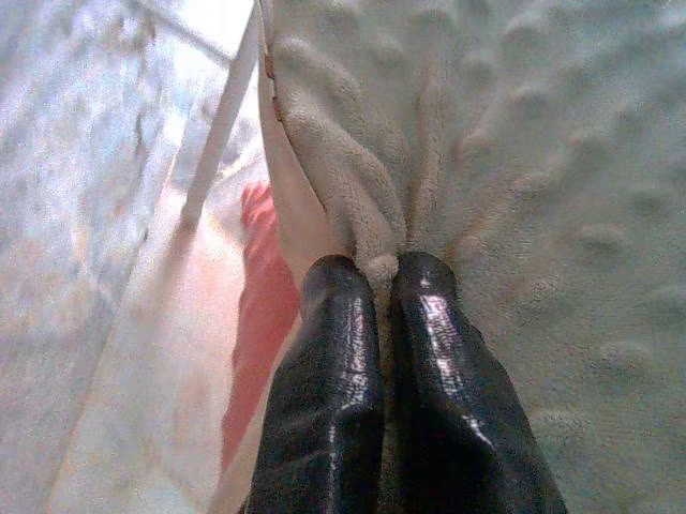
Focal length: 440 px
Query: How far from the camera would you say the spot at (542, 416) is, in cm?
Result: 8.5 cm
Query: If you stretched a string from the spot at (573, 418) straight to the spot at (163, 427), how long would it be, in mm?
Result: 401 mm
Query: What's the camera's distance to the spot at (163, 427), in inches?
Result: 15.8 in
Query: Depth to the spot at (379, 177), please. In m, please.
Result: 0.098 m
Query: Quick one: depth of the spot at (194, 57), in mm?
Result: 597 mm
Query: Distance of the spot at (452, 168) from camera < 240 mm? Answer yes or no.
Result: Yes
